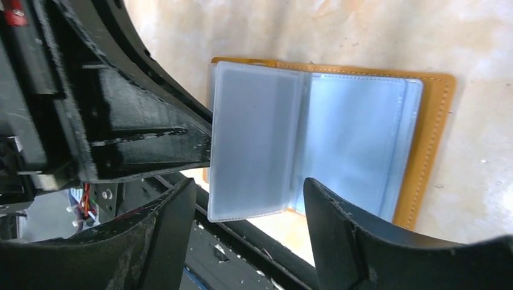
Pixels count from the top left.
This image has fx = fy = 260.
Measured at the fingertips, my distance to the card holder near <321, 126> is 2.2 in.
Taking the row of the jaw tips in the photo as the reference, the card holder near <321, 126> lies above it.
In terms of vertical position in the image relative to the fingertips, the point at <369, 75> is further up.
